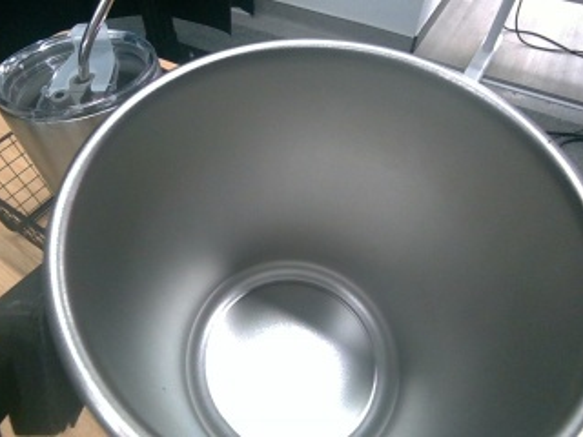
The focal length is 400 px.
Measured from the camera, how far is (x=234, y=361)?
113 mm

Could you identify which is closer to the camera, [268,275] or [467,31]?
[268,275]

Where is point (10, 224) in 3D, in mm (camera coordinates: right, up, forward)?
(-244, -6, 328)

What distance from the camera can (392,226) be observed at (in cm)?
10.6

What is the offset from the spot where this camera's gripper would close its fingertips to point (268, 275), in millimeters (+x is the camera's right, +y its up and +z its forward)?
(-10, -12, 15)

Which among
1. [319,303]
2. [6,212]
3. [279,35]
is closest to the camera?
[319,303]

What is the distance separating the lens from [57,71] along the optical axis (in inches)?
8.32

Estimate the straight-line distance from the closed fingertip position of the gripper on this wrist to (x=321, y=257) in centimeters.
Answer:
1.5

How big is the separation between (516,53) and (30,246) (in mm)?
1946

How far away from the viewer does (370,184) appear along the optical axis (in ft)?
0.338

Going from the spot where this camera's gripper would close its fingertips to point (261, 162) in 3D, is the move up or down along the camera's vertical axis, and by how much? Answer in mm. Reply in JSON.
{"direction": "up", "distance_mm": 21}

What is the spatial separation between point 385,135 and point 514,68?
1873 millimetres

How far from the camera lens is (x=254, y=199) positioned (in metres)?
0.107

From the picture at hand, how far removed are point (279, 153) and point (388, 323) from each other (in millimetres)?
58

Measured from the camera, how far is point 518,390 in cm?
7.3

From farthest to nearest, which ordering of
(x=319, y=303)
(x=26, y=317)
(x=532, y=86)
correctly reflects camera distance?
1. (x=532, y=86)
2. (x=319, y=303)
3. (x=26, y=317)

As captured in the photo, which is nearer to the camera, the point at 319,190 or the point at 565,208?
the point at 565,208

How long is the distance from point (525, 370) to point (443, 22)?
2.045m

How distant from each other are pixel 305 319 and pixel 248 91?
0.070 meters

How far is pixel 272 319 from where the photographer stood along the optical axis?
4.80 inches

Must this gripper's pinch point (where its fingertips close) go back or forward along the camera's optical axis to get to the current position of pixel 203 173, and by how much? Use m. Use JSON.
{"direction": "back", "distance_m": 0.017}

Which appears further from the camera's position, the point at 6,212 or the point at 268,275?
the point at 6,212

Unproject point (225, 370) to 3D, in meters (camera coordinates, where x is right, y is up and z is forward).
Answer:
(-0.019, -0.043, 0.110)

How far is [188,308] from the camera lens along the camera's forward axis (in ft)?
0.349

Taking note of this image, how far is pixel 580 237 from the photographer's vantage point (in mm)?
71

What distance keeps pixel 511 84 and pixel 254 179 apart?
1786mm

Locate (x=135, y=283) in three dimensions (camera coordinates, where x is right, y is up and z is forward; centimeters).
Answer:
(-3.4, -1.4, 8.5)
